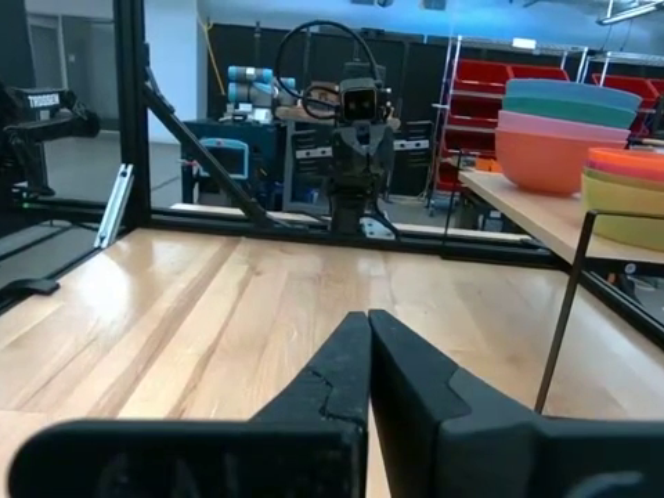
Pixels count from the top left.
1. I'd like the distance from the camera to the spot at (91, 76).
145.3 inches
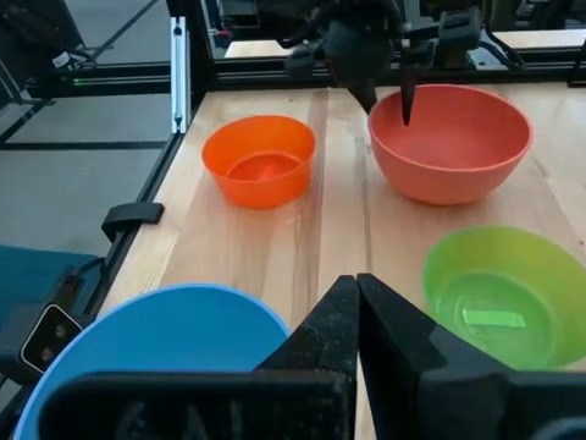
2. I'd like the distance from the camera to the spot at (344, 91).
21.9 inches
